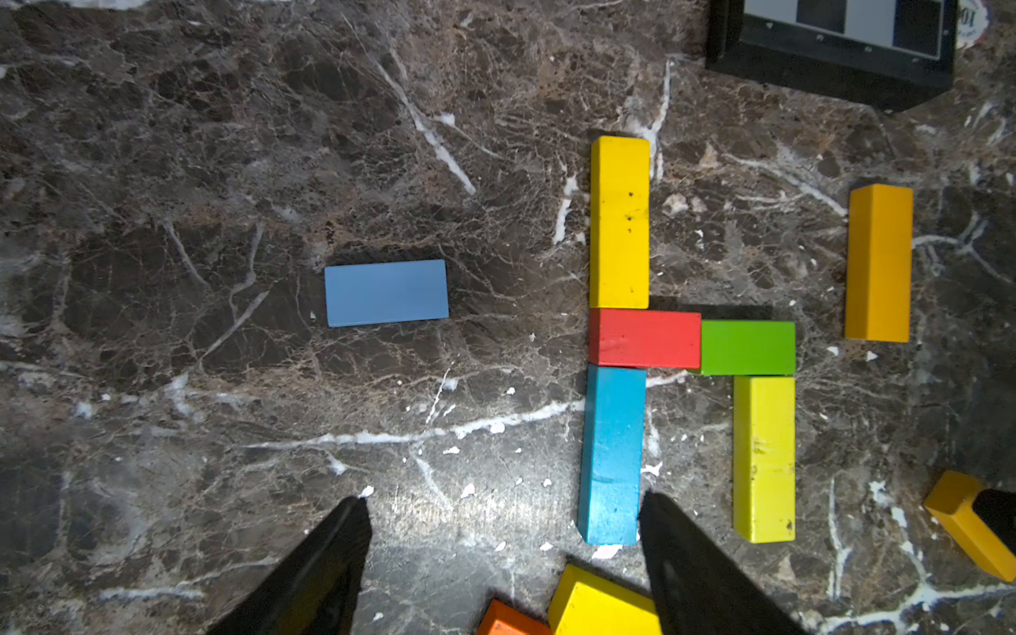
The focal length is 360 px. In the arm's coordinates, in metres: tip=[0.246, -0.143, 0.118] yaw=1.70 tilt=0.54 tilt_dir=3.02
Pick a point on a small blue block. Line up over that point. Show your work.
Small blue block: pixel (386, 292)
Spot straight below the gripper: (472, 415)
Gap right in the image: about -0.045 m
Gap up in the image: about 0.062 m
Image right, in the arm's axes = (cos(yaw), sin(yaw)) = (cos(1.70), sin(1.70)) = (-0.129, 0.992)
Image up, in the arm's axes = (-sin(yaw), cos(yaw)) = (-0.992, -0.129)
Move = gap right * image right + gap up * image up = -0.045 * (-0.129, 0.992) + 0.062 * (-0.992, -0.129) = (-0.056, -0.053) m
Goal = tip + move = (0.246, -0.143) + (-0.056, -0.053) = (0.190, -0.196) m
Distance to move = sqrt((-0.056)^2 + (-0.053)^2) = 0.077 m
Lined up already (within 0.02 m)? 0.077 >= 0.02, so no
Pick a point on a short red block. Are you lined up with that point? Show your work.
Short red block: pixel (636, 338)
Spot straight below the gripper: (472, 415)
Gap right in the image: about 0.089 m
Gap up in the image: about 0.040 m
Image right, in the arm's axes = (cos(yaw), sin(yaw)) = (cos(1.70), sin(1.70)) = (-0.129, 0.992)
Image up, in the arm's axes = (-sin(yaw), cos(yaw)) = (-0.992, -0.129)
Move = gap right * image right + gap up * image up = 0.089 * (-0.129, 0.992) + 0.040 * (-0.992, -0.129) = (-0.051, 0.083) m
Goal = tip + move = (0.246, -0.143) + (-0.051, 0.083) = (0.195, -0.060) m
Distance to move = sqrt((-0.051)^2 + 0.083^2) = 0.097 m
Lined up (within 0.02 m)? 0.097 >= 0.02, so no
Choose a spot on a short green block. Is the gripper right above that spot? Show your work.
Short green block: pixel (746, 347)
Spot straight below the gripper: (472, 415)
Gap right in the image: about 0.156 m
Gap up in the image: about 0.035 m
Image right, in the arm's axes = (cos(yaw), sin(yaw)) = (cos(1.70), sin(1.70)) = (-0.129, 0.992)
Image up, in the arm's axes = (-sin(yaw), cos(yaw)) = (-0.992, -0.129)
Move = gap right * image right + gap up * image up = 0.156 * (-0.129, 0.992) + 0.035 * (-0.992, -0.129) = (-0.055, 0.150) m
Goal = tip + move = (0.246, -0.143) + (-0.055, 0.150) = (0.191, 0.007) m
Distance to move = sqrt((-0.055)^2 + 0.150^2) = 0.160 m
Lined up (within 0.02 m)? 0.160 >= 0.02, so no
